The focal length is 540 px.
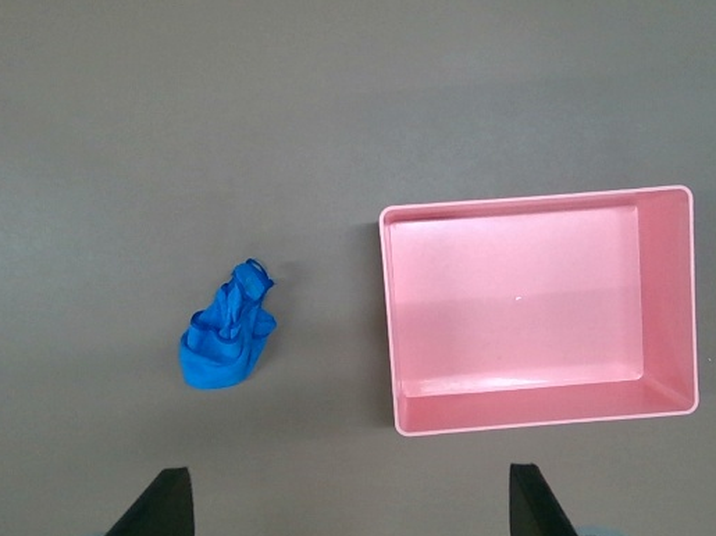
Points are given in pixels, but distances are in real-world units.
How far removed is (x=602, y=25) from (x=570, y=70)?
62 mm

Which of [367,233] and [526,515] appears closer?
[526,515]

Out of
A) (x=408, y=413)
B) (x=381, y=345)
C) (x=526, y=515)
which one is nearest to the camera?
(x=526, y=515)

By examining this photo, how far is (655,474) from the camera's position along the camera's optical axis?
0.640 metres

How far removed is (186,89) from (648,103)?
1.776 ft

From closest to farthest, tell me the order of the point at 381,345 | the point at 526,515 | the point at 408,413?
the point at 526,515
the point at 408,413
the point at 381,345

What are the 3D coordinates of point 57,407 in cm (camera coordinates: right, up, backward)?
(-37.2, -17.4, -68.0)

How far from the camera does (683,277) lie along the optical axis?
1.769 ft

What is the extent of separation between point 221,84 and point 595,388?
0.571 metres

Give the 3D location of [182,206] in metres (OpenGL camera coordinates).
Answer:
(-0.208, 0.074, -0.655)

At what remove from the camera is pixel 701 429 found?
0.633 m

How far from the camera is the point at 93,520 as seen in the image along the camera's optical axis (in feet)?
2.254

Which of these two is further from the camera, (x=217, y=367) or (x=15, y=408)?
(x=15, y=408)

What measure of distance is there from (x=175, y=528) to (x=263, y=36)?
60.2 cm

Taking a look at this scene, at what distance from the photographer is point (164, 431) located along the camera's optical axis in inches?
26.57

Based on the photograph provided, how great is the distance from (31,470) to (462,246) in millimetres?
605

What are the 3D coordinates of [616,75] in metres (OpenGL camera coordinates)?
(0.302, 0.225, -0.613)

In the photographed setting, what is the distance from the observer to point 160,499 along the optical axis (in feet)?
0.431

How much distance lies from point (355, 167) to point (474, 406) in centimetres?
31.2

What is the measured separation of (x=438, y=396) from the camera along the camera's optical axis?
25.46 inches

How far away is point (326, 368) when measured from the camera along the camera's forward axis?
0.658m

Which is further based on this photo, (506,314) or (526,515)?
(506,314)

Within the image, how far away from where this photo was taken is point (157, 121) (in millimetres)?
649
